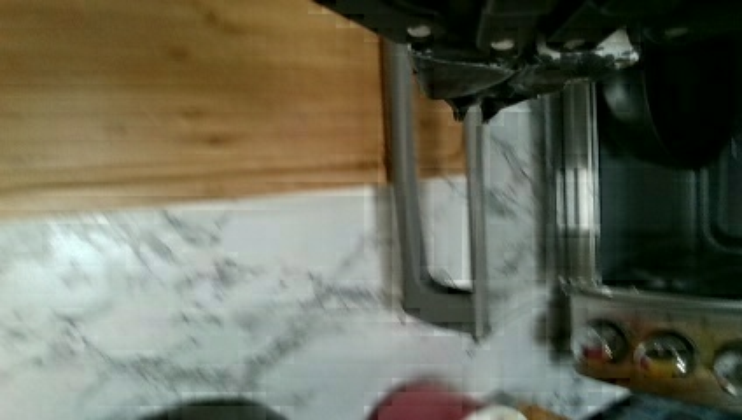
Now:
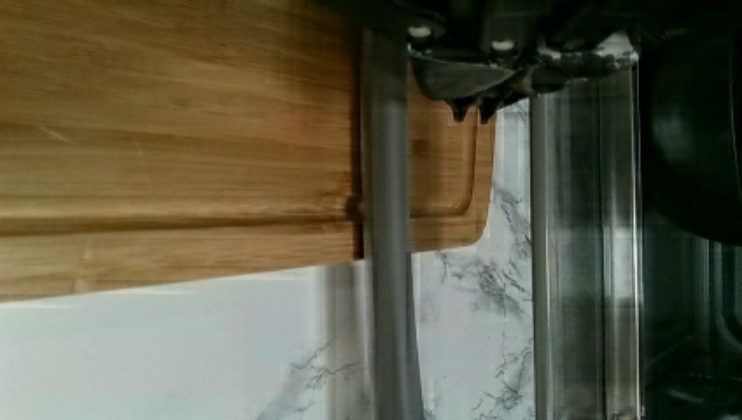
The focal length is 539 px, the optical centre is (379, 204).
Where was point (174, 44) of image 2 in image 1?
[294, 88]
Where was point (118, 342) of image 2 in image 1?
[281, 219]
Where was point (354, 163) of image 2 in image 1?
[385, 132]
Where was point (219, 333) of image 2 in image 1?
[323, 219]
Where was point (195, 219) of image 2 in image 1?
[308, 164]
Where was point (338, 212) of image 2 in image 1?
[377, 158]
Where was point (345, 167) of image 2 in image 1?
[380, 135]
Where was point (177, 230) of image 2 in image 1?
[302, 169]
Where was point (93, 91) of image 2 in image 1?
[265, 114]
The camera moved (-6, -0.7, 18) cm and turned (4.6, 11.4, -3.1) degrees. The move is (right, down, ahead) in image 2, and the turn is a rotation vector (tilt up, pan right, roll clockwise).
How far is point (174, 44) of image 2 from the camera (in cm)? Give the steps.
Same point in image 1: (294, 88)
Lens distortion: small
Corrected for the turn = (294, 88) rotated by (-4.6, -11.4, 3.1) degrees = (187, 120)
Disparity in y = 120 - 44 = 76 px
Pixels from centre = 120 - 204 = -84 px
Depth = (focal length * move down - pixels from centre * move ahead) / disparity = (539 * (-0.7) - (-84) * 18) / 76 = (-377.3 - (-1512)) / 76 = 1134.7 / 76 = 14.9 cm
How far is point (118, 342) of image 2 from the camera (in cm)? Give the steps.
Same point in image 1: (281, 219)
Lens distortion: small
Corrected for the turn = (281, 219) rotated by (-4.6, -11.4, 3.1) degrees = (162, 256)
Disparity in y = 256 - 342 = -86 px
Pixels from centre = 256 - 204 = 52 px
Depth = (focal length * move down - pixels from centre * move ahead) / disparity = (539 * (-0.7) - 52 * 18) / (-86) = (-377.3 - 936) / (-86) = -1313.3 / (-86) = 15.3 cm
